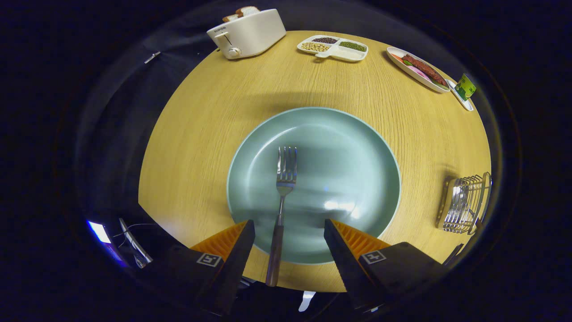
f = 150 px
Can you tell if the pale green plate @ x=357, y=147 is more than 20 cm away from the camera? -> No.
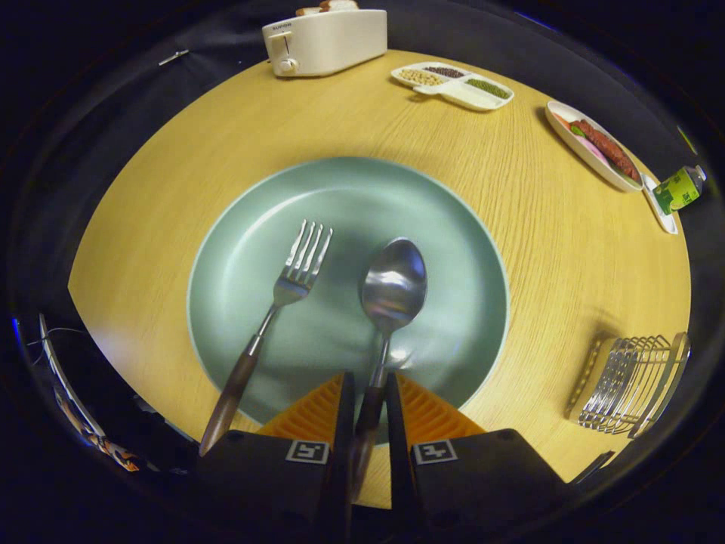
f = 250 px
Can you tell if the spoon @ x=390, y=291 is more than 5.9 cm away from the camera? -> Yes.
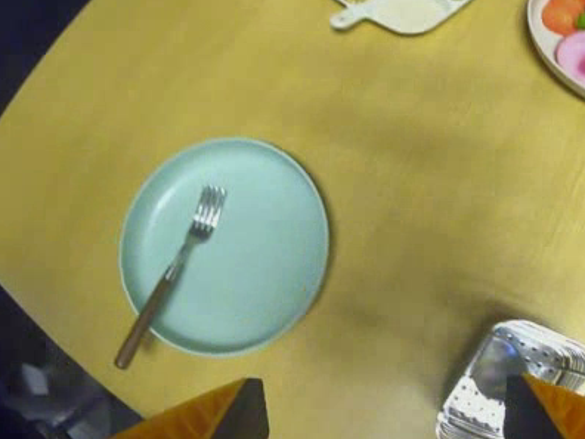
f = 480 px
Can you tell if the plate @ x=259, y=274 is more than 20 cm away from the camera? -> Yes.
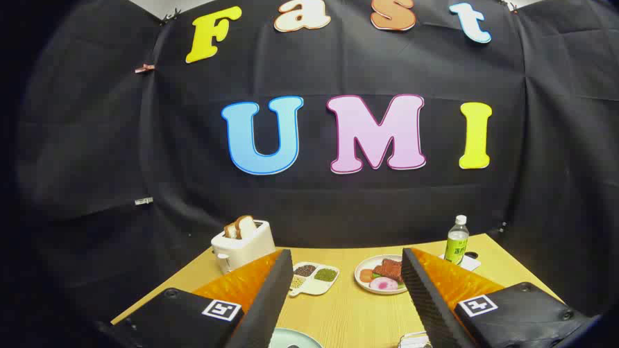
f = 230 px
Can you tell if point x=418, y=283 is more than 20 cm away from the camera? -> No.
